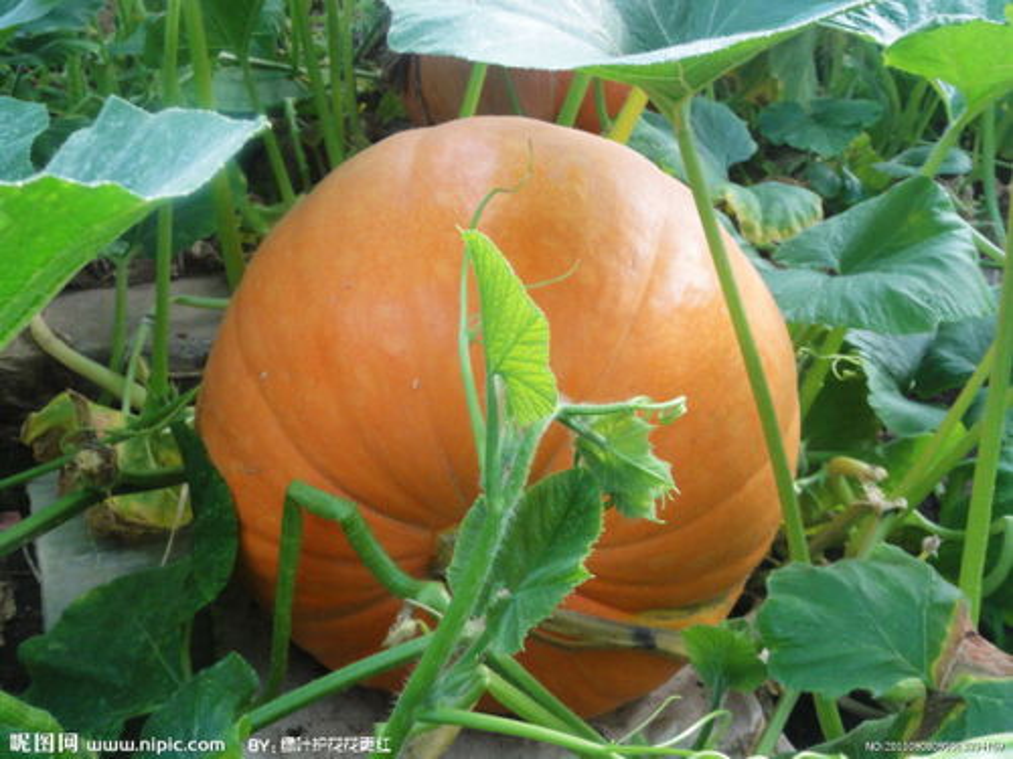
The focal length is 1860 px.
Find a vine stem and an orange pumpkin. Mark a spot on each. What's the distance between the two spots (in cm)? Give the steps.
Vine stem: at (742, 336), depth ≈ 109.7 cm
Orange pumpkin: at (402, 397), depth ≈ 113.0 cm
Offset across the image ≈ 20.5 cm
Depth offset = 113.0 − 109.7 = 3.3 cm
Distance = √(offset across the image² + depth offset²) = √(20.5² + 3.3²) = 20.8 cm
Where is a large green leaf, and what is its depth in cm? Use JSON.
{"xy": [136, 624], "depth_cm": 111.1}
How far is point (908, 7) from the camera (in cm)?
107.6
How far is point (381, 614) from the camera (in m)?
1.186
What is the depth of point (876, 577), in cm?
101.5
